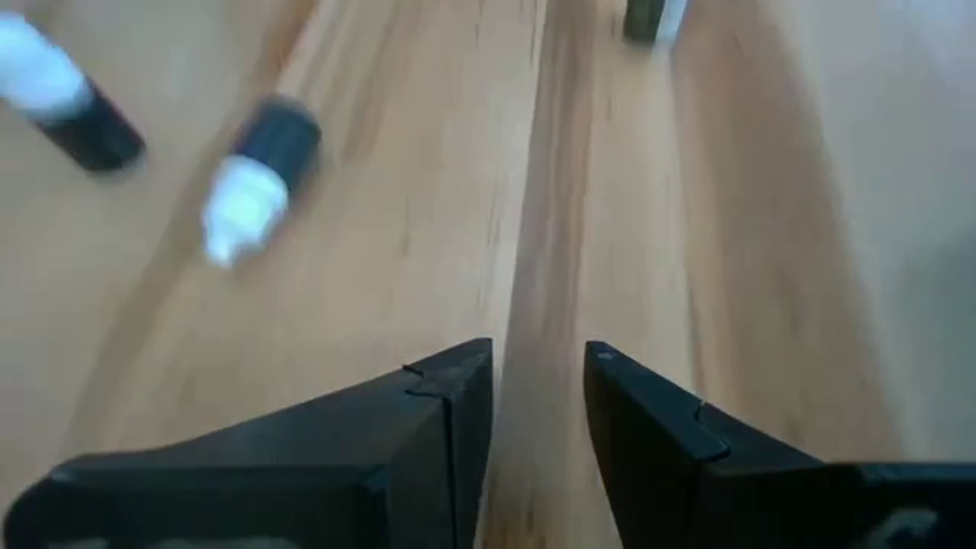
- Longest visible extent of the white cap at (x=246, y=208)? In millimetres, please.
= 30
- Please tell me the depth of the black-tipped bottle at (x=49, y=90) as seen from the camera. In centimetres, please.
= 12.7
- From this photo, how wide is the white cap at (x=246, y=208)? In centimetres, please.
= 1.8
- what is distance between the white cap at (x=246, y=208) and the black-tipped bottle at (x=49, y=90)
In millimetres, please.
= 59
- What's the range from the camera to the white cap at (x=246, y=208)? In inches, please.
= 5.1
